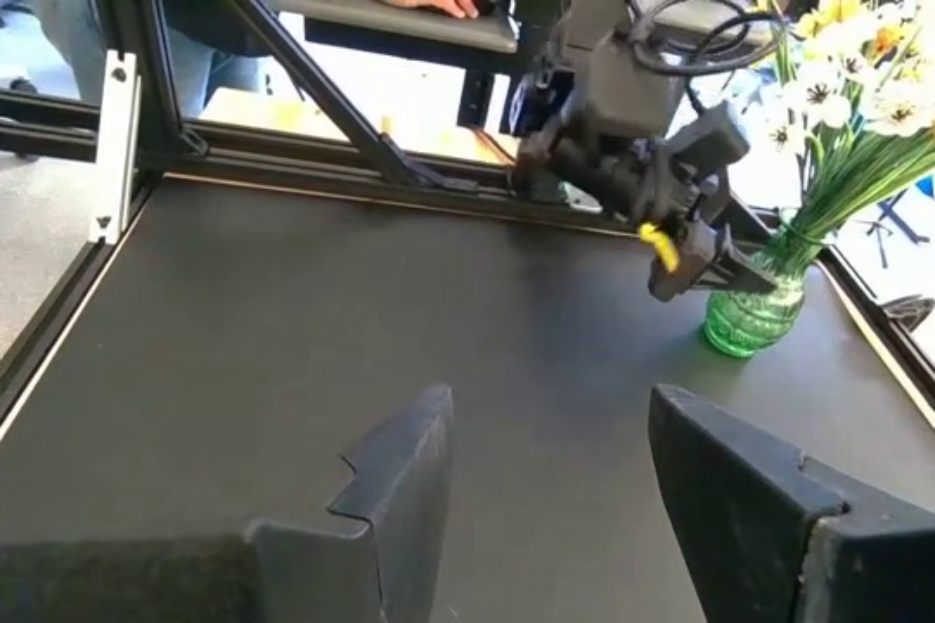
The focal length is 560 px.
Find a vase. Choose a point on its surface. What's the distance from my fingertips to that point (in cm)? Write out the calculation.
Where the fingertips would meet: pixel (568, 407), depth ≈ 10.9 cm
Vase: pixel (750, 319), depth ≈ 48.9 cm
Forward = object depth − fingertip depth = 48.9 − 10.9 = 38.0 cm
Right of the fingertips ≈ 19.6 cm
Down from the fingertips ≈ -1.2 cm
Total distance = √(forward² + right² + down²) = √(38.0² + 19.6² + (-1.2)²) = 42.8 cm
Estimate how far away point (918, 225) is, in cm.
302.5
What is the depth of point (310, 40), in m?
0.802
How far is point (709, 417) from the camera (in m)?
0.089
